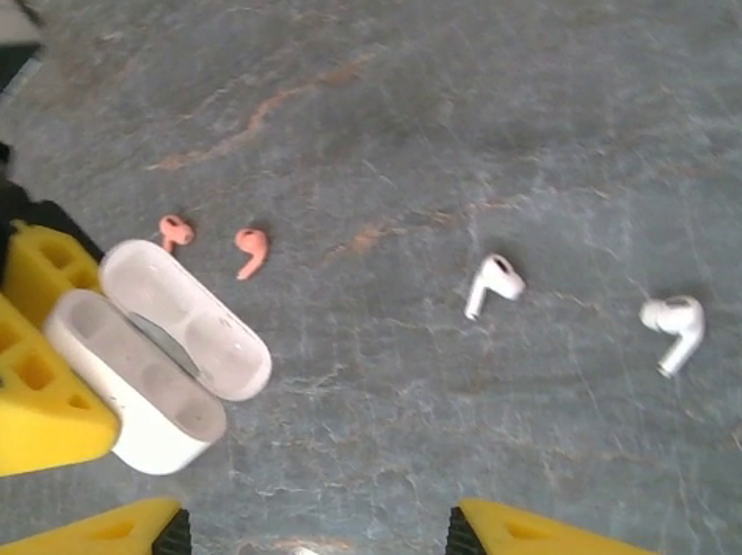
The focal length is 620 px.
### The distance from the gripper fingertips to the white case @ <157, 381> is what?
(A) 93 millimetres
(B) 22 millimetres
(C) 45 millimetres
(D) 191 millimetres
(A) 93 millimetres

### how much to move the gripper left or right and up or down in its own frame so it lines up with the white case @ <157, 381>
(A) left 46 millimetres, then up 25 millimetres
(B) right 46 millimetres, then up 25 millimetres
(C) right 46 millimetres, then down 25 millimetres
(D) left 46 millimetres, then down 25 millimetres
(D) left 46 millimetres, then down 25 millimetres

